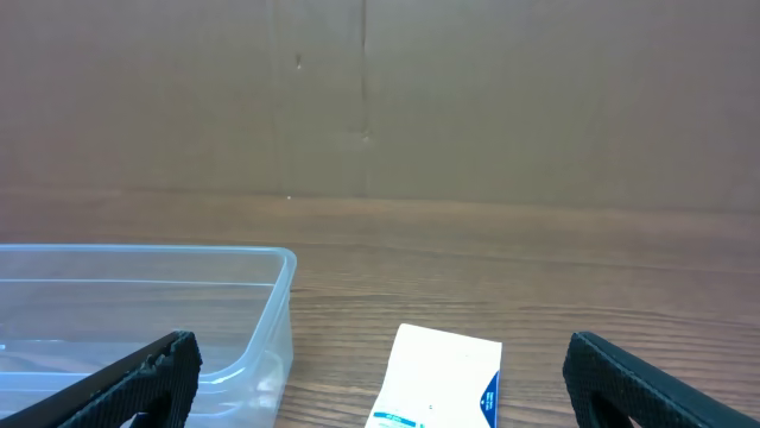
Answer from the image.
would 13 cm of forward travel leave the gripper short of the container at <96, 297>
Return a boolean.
True
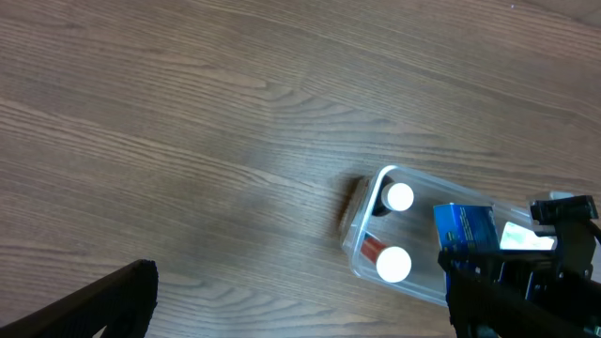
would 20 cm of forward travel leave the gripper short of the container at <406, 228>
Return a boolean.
True
